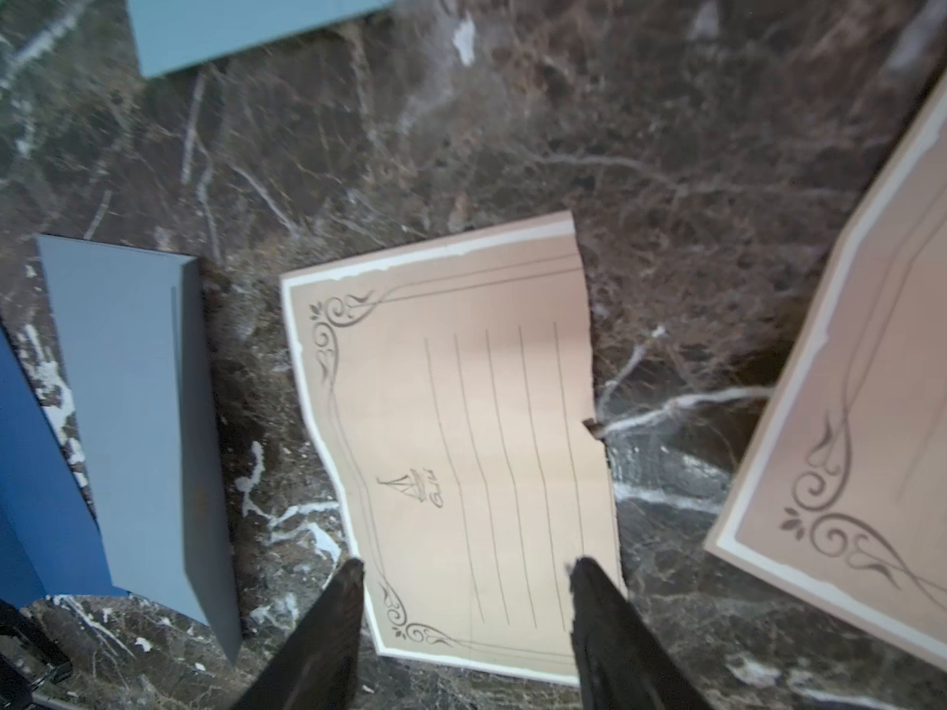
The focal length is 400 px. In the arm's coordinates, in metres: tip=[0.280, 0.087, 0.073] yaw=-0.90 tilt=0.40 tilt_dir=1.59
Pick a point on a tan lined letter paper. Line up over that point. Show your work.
Tan lined letter paper: at (456, 442)
Spot straight below the gripper: (521, 458)
Error right in the image ~ -0.027 m
Error up in the image ~ 0.003 m
Image right, in the arm's axes = (cos(yaw), sin(yaw)) = (cos(-0.90), sin(-0.90)) = (0.622, -0.783)
Image up, in the arm's axes = (-sin(yaw), cos(yaw)) = (0.783, 0.622)
Move = error right * image right + error up * image up = -0.027 * (0.622, -0.783) + 0.003 * (0.783, 0.622) = (-0.014, 0.023) m
Target = tip + move = (0.280, 0.087) + (-0.014, 0.023) = (0.266, 0.110) m
Distance to move = sqrt((-0.014)**2 + 0.023**2) = 0.027 m
Lined up before moving (within 0.02 m)? 0.027 >= 0.02, so no
